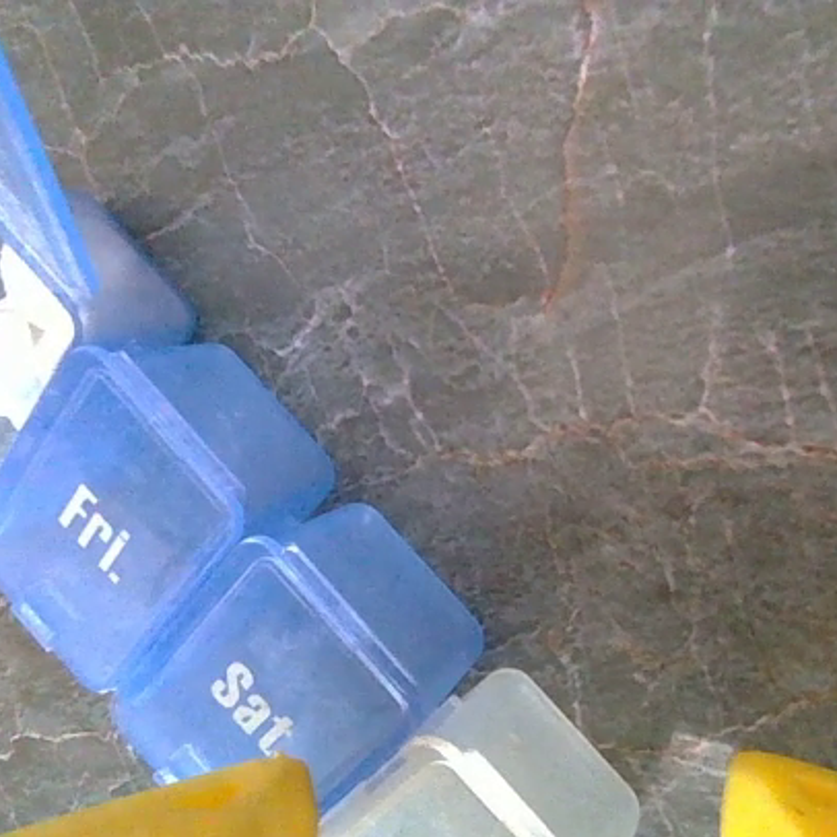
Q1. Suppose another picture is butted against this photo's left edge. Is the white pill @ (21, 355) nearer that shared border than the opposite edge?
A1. yes

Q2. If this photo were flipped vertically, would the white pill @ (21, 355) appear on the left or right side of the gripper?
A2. left

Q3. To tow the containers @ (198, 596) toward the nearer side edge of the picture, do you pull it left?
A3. yes

